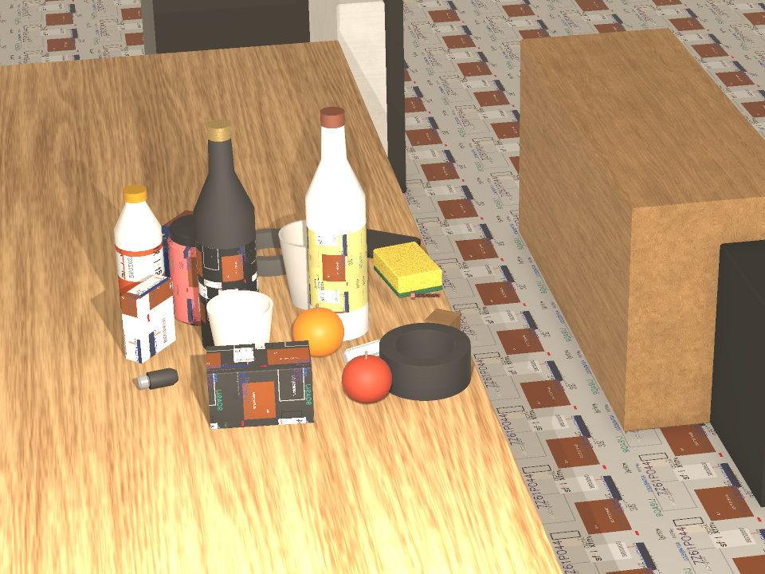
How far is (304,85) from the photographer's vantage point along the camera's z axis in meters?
3.46

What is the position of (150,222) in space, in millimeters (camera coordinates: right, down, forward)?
(-297, -82, 2651)

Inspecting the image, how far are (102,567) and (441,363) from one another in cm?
51.2

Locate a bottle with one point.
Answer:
(137, 241)

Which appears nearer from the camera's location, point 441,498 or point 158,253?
point 441,498

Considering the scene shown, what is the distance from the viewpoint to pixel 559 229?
420.3 centimetres

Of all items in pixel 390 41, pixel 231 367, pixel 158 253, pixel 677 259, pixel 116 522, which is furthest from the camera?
pixel 390 41

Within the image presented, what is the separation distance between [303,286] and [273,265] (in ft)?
0.38

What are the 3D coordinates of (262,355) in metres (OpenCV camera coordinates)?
(-0.143, 0.081, 2.466)

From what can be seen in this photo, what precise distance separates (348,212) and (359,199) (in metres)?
0.02

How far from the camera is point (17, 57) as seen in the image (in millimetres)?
5674

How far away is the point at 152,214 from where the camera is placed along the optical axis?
8.726 ft

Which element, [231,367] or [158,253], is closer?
[231,367]

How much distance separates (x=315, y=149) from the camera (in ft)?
10.55

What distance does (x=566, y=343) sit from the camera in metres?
4.14

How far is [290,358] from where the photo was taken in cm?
245.7

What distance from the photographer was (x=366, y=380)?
97.43 inches

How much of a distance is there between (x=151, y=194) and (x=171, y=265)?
1.390 feet
